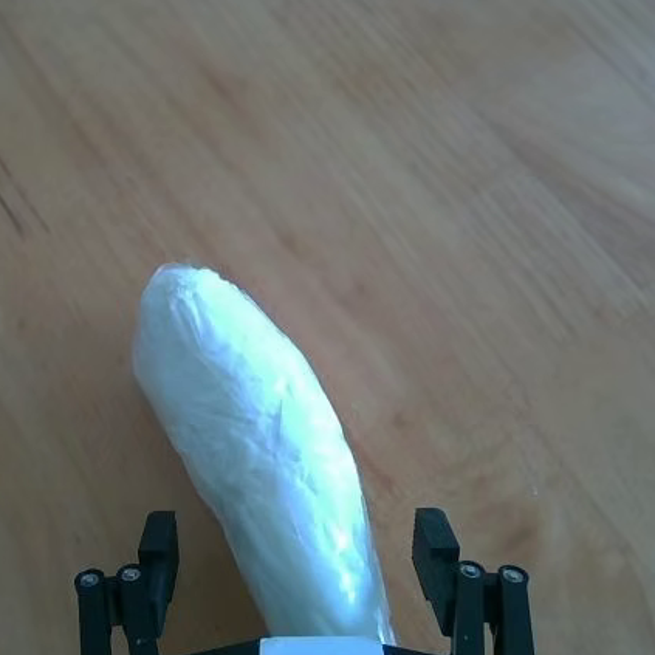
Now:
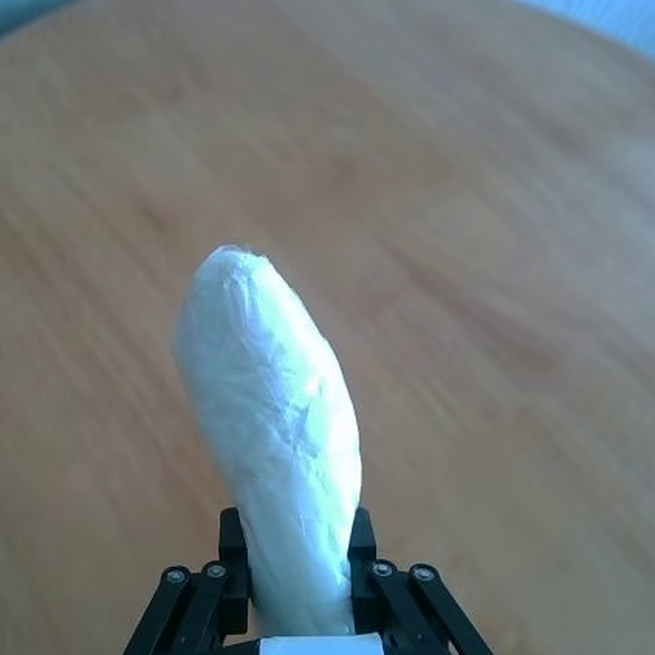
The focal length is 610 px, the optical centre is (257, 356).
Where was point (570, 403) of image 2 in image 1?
out of view
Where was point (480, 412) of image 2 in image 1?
[591, 313]
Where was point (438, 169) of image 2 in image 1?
[552, 24]
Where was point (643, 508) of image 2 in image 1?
out of view
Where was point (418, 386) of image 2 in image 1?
[519, 281]
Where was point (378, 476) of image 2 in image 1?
[470, 381]
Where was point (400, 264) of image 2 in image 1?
[502, 138]
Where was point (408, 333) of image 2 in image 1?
[508, 220]
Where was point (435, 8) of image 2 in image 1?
out of view
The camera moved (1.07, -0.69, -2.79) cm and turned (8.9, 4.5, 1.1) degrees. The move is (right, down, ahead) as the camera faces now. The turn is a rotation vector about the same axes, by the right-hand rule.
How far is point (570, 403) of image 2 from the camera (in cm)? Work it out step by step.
In image 1: out of view, so can't triangulate
Estimated depth ≈ 28.2 cm
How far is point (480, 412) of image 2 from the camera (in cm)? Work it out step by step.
In image 1: (591, 313)
Lens distortion: small
Without the rotation = (591, 313) rotated by (-8.9, -4.5, -1.1) degrees = (531, 402)
Parallax in x = 531 - 480 = 51 px
Pixels from centre = 531 - 257 = 274 px
Depth = (focal length · move right - pixels from centre · move ahead) / parallax = (610 · 1.07 - 274 · (-2.79)) / 51 = (652.7 - (-764.46)) / 51 = 1417.16 / 51 = 27.8 cm
